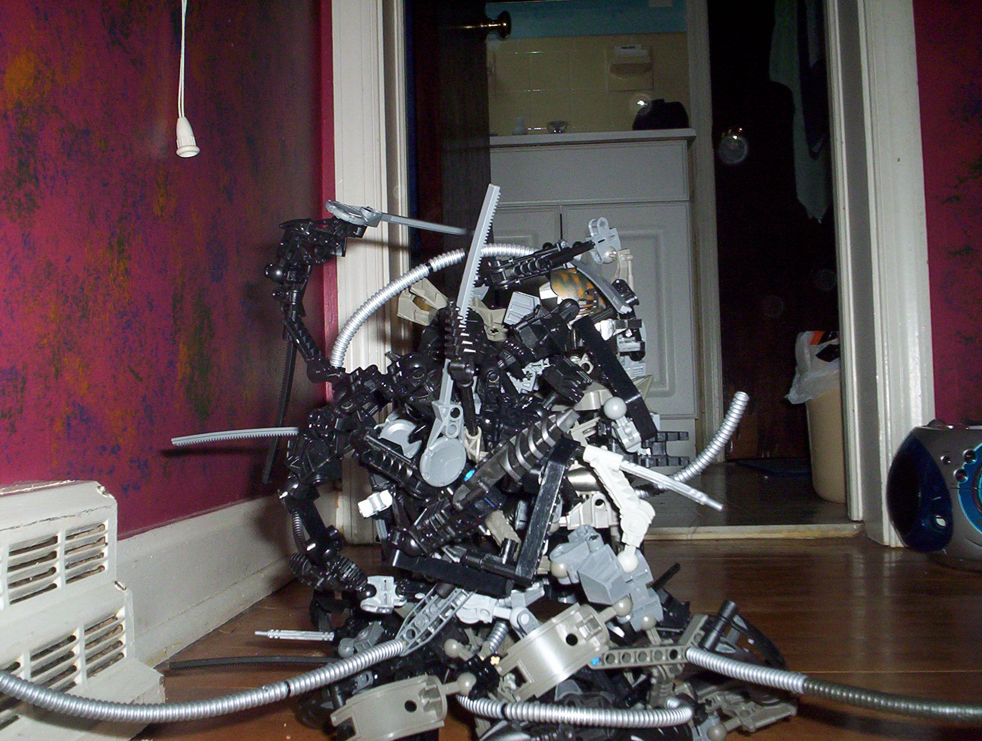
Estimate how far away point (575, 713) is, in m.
0.436
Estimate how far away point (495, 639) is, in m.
0.554
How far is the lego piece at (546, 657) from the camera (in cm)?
46.8
